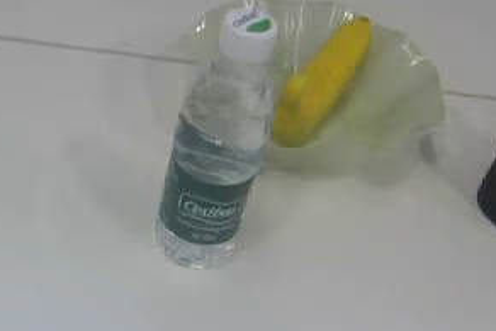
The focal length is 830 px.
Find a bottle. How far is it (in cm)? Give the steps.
Pixel: (226, 116)
Endpoints: (178, 128), (262, 146)
Span in the image = √((262 - 178)² + (146 - 128)²) = 86 px
Actual span ≈ 5.3 cm
Depth = focal length × actual span / span in the image = 830 × 5.3 / 86 = 51.2 cm
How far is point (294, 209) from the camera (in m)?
0.64
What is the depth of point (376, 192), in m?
0.66
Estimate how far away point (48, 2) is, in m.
0.79
